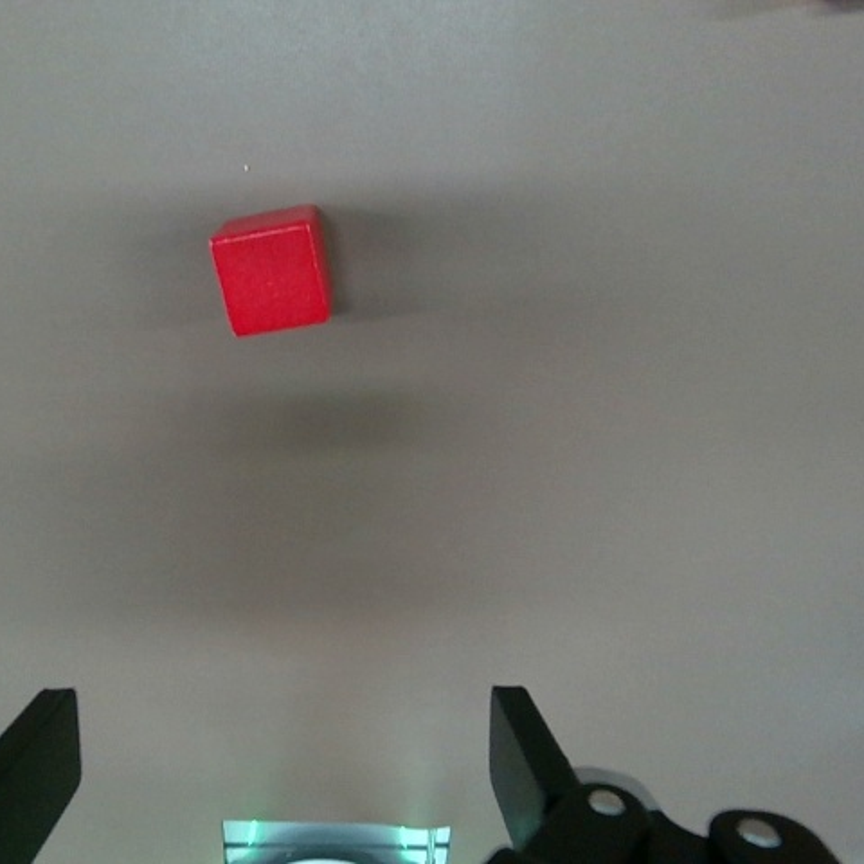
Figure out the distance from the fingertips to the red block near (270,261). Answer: 21.8 centimeters.
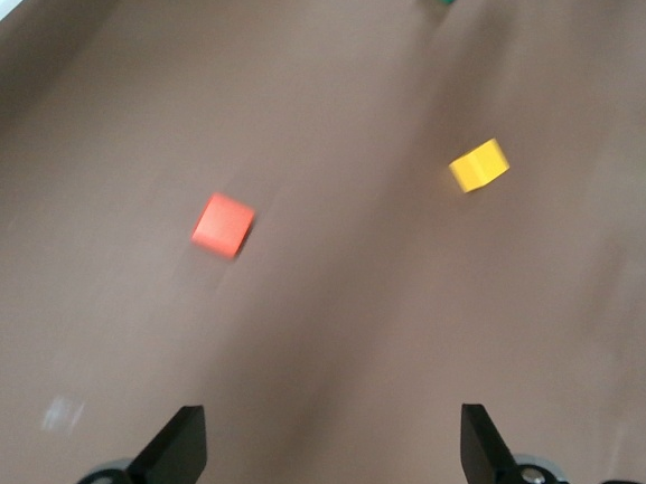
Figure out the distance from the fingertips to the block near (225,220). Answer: 35.5 centimeters.
